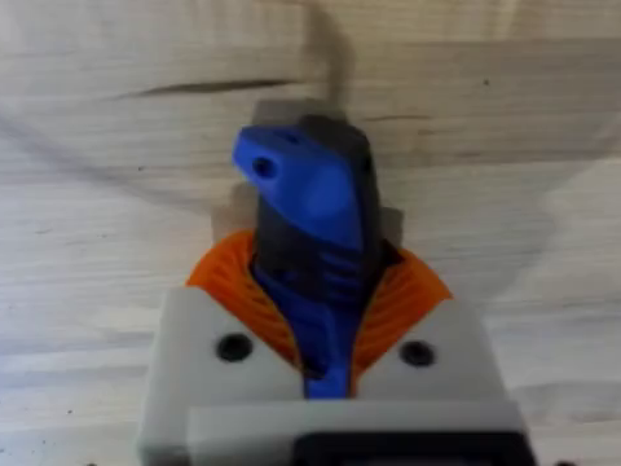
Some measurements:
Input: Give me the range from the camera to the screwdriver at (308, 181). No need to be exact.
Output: 16 cm
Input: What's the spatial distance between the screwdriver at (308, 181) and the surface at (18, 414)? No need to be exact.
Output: 21 cm
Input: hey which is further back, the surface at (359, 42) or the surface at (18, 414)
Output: the surface at (18, 414)
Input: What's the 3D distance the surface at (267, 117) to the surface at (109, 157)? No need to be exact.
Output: 6 cm
